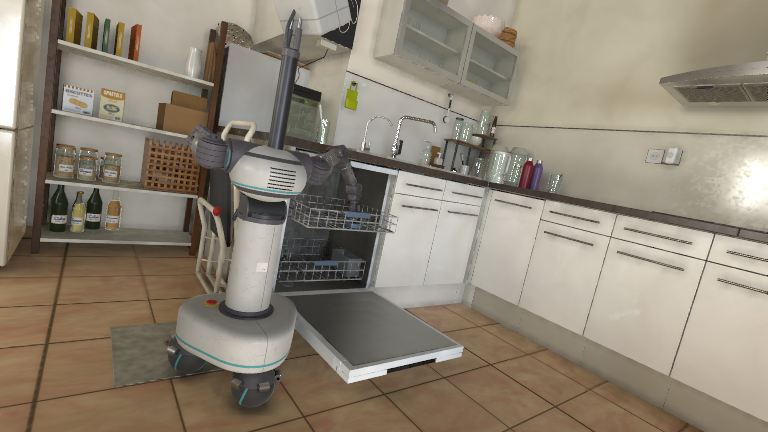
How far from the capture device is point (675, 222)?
1.700 meters

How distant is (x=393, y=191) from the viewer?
6.854 ft

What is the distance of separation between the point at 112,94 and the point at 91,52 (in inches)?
13.12

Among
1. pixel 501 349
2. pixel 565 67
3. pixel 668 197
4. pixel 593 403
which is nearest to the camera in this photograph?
pixel 593 403

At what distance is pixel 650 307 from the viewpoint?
177.5 cm

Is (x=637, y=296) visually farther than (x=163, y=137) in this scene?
No

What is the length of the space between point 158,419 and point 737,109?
118.12 inches

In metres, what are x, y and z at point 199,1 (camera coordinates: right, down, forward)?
(-1.264, -1.469, 2.558)

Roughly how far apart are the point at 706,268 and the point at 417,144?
6.140ft

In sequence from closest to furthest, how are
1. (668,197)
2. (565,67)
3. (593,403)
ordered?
(593,403)
(668,197)
(565,67)

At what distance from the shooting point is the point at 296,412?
124.1 cm

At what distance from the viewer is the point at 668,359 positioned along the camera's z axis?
67.14 inches

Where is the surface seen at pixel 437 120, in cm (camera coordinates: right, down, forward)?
(42.3, -75.5, 295.2)

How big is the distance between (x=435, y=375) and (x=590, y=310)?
948 mm

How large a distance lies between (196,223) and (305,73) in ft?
4.388

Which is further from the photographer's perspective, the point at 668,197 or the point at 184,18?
the point at 184,18

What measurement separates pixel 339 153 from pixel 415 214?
2.580 feet

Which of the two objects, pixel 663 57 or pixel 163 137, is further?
pixel 163 137

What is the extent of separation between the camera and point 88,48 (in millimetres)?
2013

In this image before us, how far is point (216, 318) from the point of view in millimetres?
1222

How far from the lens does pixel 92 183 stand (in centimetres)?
218.2

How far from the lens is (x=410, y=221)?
7.228ft

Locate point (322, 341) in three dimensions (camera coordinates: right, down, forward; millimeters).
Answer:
(-233, 475, 1415)
